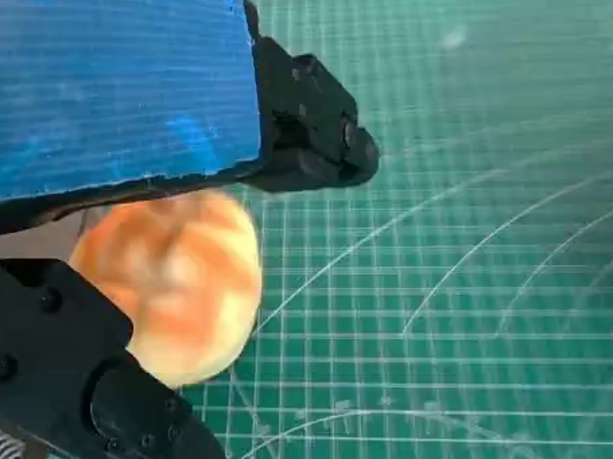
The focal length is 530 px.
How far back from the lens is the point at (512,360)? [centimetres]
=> 19.9
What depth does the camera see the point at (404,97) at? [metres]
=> 0.272
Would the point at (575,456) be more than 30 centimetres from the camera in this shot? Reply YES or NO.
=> NO
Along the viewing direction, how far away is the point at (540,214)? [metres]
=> 0.232
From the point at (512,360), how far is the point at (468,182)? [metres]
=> 0.081
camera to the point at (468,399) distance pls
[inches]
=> 7.6
